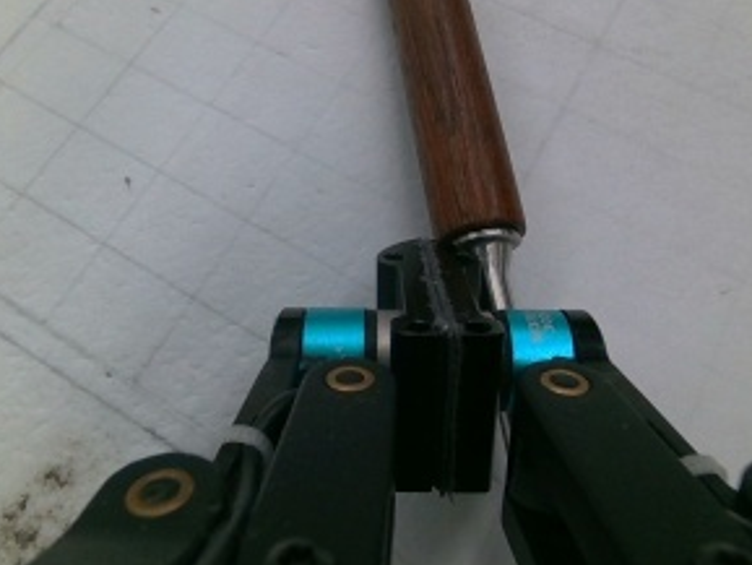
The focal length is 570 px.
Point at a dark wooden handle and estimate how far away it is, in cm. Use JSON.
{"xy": [472, 191], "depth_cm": 9.1}
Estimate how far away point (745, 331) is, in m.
0.110
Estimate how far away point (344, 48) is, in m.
0.134
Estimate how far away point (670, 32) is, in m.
0.134
